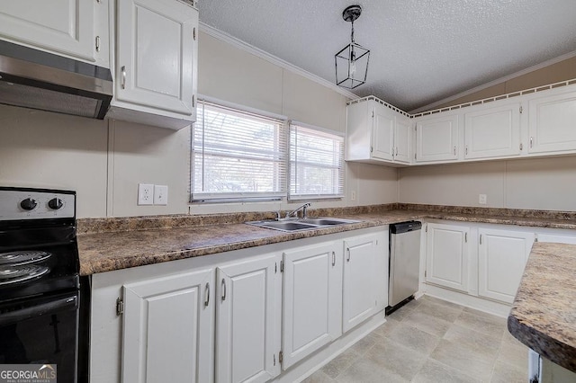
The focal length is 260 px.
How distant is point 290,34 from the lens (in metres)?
2.00

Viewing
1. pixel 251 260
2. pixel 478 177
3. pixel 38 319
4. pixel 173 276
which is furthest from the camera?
pixel 478 177

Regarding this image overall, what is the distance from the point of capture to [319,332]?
68.2 inches

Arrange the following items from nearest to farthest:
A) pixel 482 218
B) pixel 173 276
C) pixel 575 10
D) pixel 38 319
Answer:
pixel 38 319 → pixel 173 276 → pixel 575 10 → pixel 482 218

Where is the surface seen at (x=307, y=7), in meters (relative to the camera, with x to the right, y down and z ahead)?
(0.13, -1.24, 1.75)

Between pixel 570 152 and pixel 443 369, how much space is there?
225cm

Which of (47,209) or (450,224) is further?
(450,224)

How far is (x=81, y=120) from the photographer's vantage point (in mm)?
1392

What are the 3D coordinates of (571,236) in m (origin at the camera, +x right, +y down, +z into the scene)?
(2.34, 0.37, 2.14)

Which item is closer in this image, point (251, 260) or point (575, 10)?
point (251, 260)

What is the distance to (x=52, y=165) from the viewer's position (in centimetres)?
132

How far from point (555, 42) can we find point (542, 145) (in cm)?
92

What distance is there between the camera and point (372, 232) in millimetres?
2197

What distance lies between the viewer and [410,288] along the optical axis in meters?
2.68

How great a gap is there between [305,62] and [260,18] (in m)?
0.65

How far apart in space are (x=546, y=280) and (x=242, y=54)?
2.18m

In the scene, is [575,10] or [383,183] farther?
[383,183]

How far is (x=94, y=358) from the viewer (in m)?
0.93

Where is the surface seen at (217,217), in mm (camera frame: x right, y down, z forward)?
(-514, 187, 1881)

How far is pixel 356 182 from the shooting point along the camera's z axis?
3.12m

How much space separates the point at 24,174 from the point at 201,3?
1395 mm

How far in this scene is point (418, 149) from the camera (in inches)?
130

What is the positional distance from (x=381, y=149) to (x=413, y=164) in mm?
756
